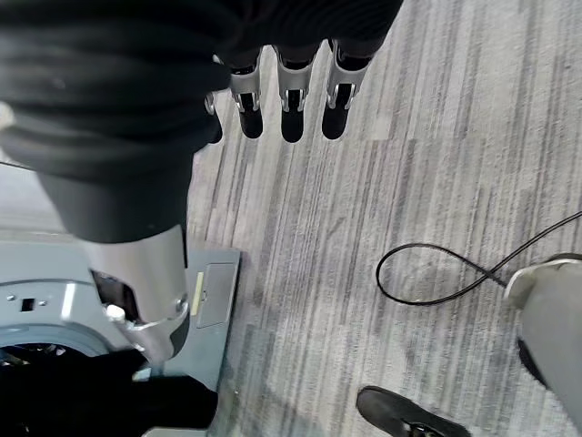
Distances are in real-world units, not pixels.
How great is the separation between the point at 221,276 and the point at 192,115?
1.981ft

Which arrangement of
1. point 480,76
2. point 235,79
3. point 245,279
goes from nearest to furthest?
point 235,79 < point 480,76 < point 245,279

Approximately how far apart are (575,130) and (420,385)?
44.5cm

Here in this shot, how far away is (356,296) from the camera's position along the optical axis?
1.771 feet

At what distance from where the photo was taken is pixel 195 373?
61.5 centimetres

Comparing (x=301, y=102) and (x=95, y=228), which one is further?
(x=301, y=102)

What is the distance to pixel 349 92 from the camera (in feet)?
0.46

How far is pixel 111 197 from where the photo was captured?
63mm

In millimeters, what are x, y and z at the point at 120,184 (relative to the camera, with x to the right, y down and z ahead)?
(-33, -10, 61)

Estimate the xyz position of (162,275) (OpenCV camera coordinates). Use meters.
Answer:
(-0.034, 0.013, 0.085)

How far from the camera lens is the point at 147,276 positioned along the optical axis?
0.08m

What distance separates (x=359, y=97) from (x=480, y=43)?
0.21 meters

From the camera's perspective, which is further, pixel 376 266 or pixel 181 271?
pixel 376 266

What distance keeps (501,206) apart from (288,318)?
0.42m

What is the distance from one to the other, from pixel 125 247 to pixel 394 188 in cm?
53.4

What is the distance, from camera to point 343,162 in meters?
0.60

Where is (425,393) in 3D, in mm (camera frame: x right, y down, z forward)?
(237, 259, 459)

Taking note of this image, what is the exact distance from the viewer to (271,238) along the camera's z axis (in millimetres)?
658

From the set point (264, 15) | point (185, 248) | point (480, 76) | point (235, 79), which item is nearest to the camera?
point (264, 15)

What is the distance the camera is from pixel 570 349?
0.24 metres

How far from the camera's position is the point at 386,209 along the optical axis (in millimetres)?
535

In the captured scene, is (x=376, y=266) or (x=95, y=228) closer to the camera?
(x=95, y=228)

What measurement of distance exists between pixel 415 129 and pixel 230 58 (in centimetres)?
52.3
